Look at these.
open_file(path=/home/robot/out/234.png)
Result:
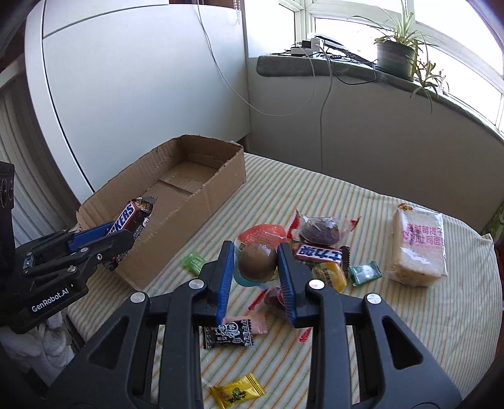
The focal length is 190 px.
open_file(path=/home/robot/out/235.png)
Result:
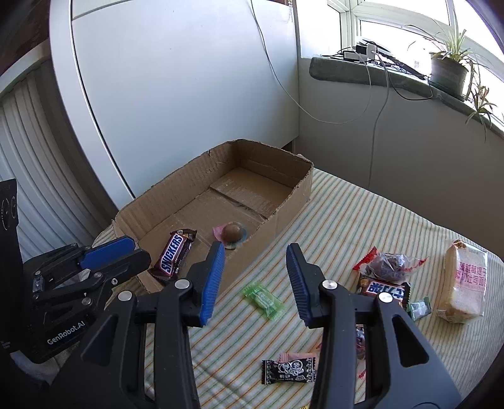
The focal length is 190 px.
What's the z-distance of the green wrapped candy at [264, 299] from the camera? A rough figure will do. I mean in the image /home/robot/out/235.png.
around 190 millimetres
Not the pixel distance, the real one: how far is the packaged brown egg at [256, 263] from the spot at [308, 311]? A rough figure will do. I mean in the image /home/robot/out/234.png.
around 52 millimetres
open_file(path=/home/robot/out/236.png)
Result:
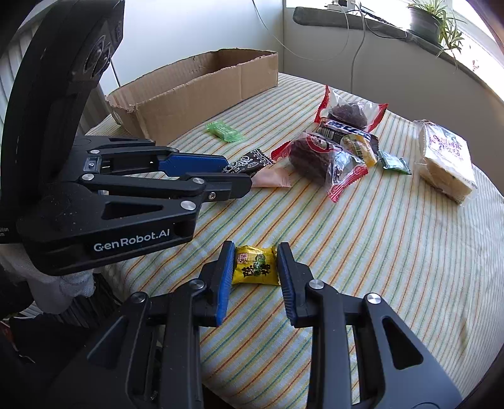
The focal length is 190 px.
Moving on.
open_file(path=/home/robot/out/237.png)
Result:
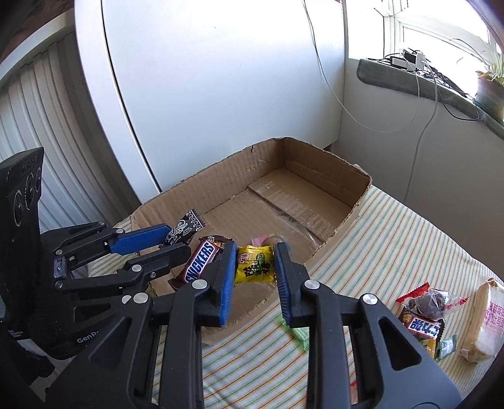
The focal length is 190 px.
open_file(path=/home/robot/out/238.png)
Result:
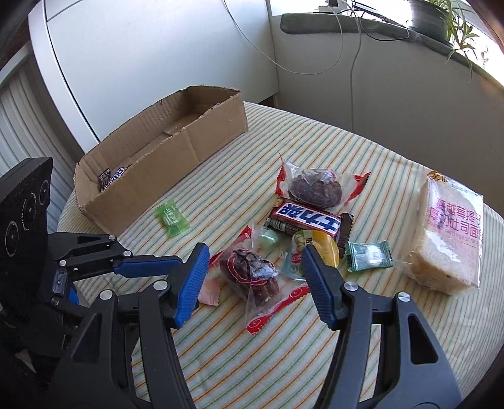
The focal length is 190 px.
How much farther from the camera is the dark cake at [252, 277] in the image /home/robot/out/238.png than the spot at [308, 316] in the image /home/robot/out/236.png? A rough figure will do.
57 millimetres
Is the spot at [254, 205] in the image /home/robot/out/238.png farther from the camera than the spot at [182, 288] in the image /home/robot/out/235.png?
yes
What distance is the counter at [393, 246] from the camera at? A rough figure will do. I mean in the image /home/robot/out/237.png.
around 202 millimetres
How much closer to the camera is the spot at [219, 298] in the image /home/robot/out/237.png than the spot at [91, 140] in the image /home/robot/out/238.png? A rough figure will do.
221 millimetres
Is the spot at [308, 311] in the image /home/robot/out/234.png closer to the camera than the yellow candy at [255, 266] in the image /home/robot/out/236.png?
yes
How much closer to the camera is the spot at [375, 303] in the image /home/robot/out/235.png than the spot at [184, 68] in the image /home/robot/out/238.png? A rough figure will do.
321 millimetres
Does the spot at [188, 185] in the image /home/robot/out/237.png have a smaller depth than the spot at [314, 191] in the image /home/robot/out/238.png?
no
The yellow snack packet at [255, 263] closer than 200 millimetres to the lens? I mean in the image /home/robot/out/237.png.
yes
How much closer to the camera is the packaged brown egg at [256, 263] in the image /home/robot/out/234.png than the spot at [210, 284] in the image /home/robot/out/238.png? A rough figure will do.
34 millimetres
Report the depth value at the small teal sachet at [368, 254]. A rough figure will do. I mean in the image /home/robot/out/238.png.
around 136 millimetres
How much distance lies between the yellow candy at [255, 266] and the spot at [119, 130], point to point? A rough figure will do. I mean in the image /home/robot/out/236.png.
around 307 millimetres
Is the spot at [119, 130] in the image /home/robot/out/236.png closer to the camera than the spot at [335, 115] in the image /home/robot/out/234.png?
yes
